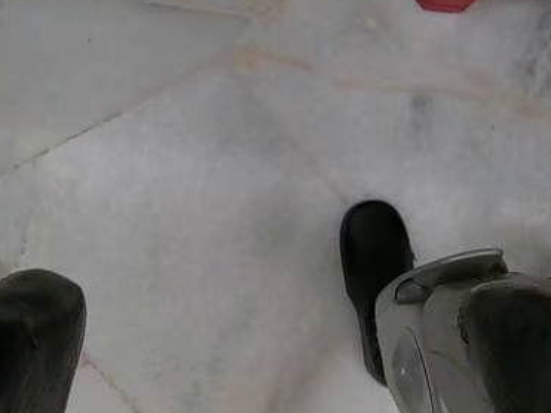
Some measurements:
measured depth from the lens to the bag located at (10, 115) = Bag not found
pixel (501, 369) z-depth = 9 centimetres
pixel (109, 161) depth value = 63 centimetres
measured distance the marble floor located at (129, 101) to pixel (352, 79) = 23 centimetres
